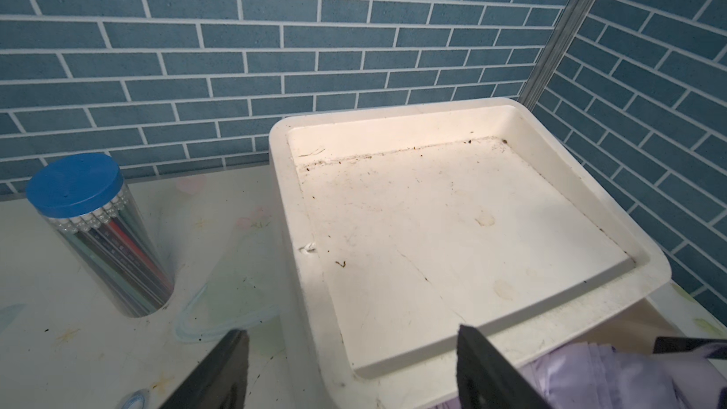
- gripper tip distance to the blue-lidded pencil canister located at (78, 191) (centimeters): 29.7
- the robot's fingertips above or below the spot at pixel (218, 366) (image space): above
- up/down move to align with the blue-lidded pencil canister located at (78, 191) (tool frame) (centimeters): 5.2 down
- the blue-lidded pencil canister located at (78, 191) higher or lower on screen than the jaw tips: higher
